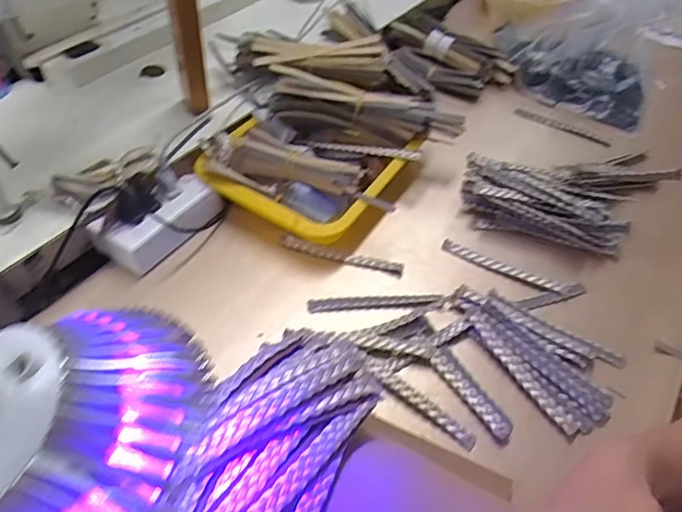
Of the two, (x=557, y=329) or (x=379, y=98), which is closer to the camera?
(x=557, y=329)

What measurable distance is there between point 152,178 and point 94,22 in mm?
358

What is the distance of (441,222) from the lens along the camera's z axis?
1.905 ft

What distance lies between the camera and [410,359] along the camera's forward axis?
1.533 feet

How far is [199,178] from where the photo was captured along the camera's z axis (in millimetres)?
565

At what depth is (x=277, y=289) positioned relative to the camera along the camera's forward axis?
0.53m

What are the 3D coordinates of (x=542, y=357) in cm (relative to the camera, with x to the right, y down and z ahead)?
(18.6, 9.3, 47.1)

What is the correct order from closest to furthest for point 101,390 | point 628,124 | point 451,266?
point 101,390, point 451,266, point 628,124

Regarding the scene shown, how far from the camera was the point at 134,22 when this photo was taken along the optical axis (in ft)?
2.44

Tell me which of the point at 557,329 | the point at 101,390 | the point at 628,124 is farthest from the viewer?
the point at 628,124

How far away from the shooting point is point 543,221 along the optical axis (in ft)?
1.83

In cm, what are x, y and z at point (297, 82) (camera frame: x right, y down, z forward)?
(-5.3, -20.8, 61.3)

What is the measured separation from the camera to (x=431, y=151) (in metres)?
0.62

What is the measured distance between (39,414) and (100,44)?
28.34 inches

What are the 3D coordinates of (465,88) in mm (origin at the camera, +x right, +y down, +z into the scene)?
(186, -250, 762)

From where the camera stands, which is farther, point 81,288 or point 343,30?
point 343,30

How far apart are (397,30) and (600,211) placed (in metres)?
0.46

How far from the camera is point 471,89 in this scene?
764 mm

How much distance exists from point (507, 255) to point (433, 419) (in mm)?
210

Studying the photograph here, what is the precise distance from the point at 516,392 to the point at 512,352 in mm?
37

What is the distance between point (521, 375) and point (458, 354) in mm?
57

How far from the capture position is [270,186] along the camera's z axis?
0.59 meters
